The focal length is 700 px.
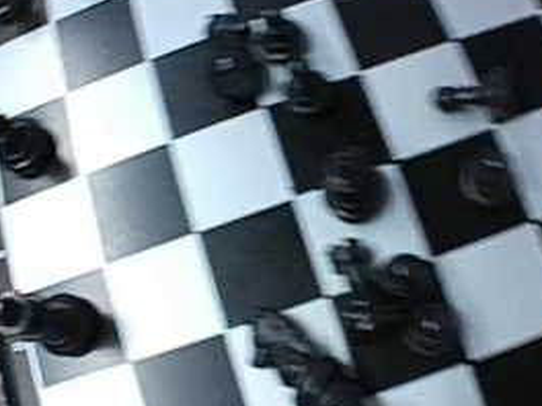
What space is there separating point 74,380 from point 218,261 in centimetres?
5.9

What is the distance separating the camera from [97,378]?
20.8 centimetres

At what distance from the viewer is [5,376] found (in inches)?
8.43

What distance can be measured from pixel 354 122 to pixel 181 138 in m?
0.055

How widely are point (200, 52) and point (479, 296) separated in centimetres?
11.9

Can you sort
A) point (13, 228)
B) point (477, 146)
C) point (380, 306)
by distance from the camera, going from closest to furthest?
point (380, 306) → point (477, 146) → point (13, 228)

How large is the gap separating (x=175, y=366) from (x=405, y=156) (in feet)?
0.305

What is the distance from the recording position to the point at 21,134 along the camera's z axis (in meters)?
0.221

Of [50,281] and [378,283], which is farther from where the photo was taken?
[50,281]

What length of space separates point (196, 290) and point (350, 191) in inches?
2.16

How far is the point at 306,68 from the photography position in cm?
21.6

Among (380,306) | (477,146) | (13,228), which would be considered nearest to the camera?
(380,306)

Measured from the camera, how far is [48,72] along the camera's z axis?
0.785ft

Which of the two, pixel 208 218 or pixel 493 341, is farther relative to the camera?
pixel 208 218

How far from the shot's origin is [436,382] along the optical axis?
0.191 metres

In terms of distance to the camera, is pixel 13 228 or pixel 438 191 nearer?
pixel 438 191

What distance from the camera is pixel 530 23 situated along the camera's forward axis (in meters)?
0.212

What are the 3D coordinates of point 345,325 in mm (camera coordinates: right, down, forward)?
(21, 35, 199)

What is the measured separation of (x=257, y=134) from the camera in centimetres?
21.9

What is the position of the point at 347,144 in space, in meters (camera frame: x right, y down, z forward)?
(0.023, -0.018, 0.213)

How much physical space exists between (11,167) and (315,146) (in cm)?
10.4

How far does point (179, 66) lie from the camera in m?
0.230

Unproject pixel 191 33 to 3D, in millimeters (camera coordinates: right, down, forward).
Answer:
(-27, -57, 232)
